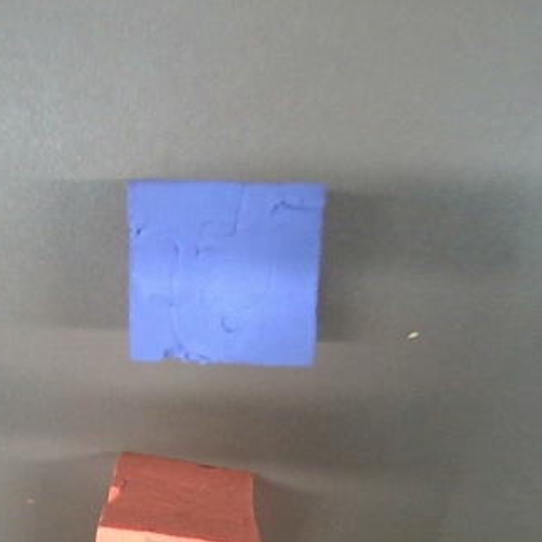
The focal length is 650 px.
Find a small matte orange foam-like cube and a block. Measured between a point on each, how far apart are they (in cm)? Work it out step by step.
Small matte orange foam-like cube: at (175, 537), depth ≈ 23.4 cm
Block: at (224, 252), depth ≈ 20.8 cm
Offset in the image plane ≈ 10.0 cm
Depth offset = 23.4 - 20.8 = 2.6 cm
Total distance = √(offset in the image plane² + depth offset²) = √(10.0² + 2.6²) = 10.3 cm
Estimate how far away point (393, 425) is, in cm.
28.3
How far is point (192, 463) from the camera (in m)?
0.290
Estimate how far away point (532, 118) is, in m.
0.249
